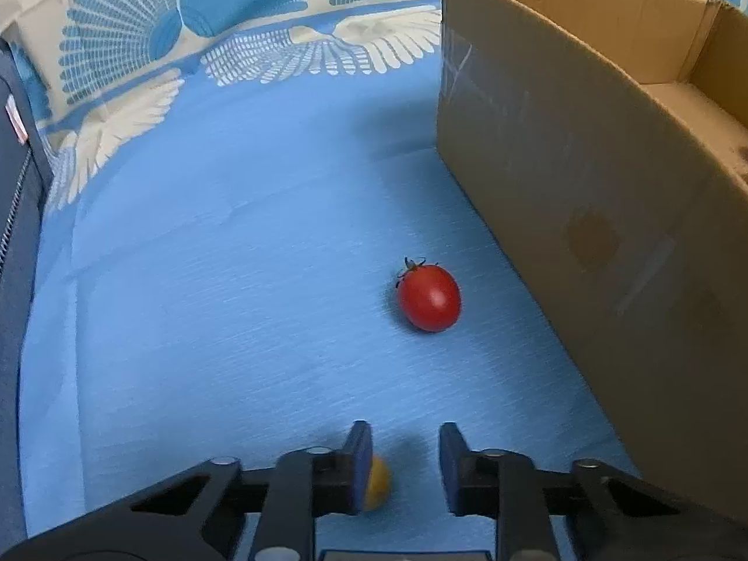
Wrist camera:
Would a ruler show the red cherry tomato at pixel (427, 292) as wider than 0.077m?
Nope.
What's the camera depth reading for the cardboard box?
0.129m.
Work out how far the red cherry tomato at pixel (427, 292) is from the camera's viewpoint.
0.210m.
